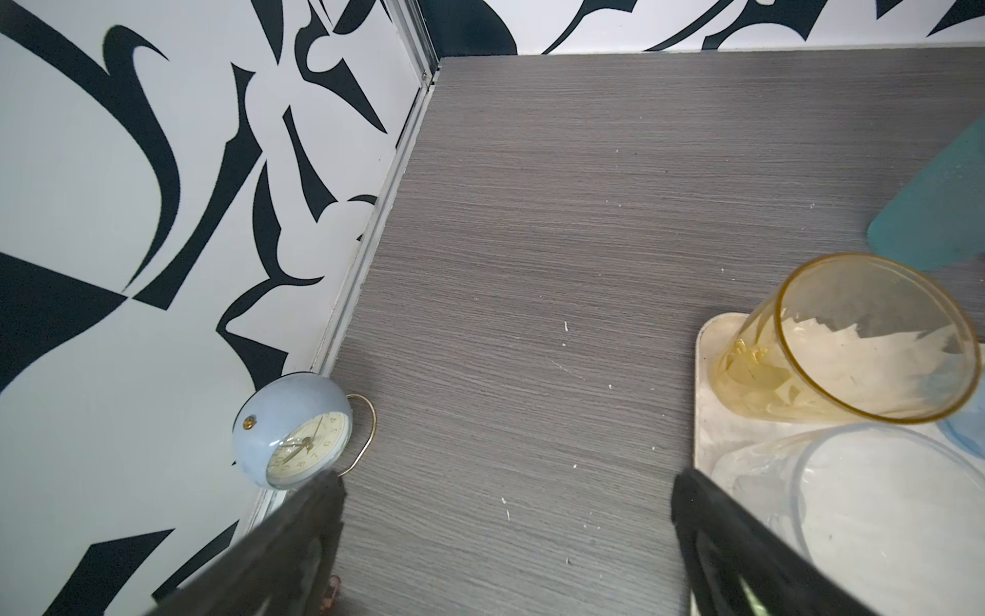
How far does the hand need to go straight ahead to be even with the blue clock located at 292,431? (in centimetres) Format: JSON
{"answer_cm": 13.3}

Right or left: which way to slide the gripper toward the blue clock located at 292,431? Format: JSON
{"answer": "left"}

